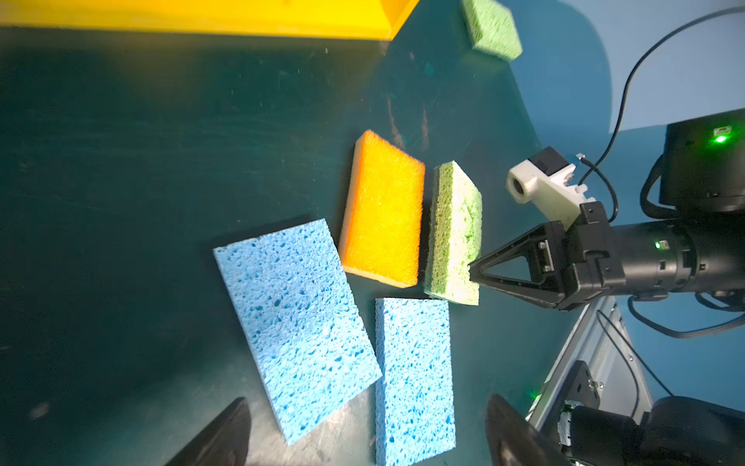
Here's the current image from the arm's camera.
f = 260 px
Question: Which would survive longer if the image were gradually cropped from the left: the blue sponge at (283, 274) or the green sponge at (456, 201)?
Answer: the green sponge

Question: Which way, left or right in the camera's view, would the blue sponge at (283, 274) move if kicked on the side turned toward the green sponge at (456, 201)?
Answer: left

Question: If a depth map placed the green sponge at (456, 201) at the distance where the blue sponge at (283, 274) really is, would the mapped distance for the green sponge at (456, 201) be too high or too low?
Answer: too low

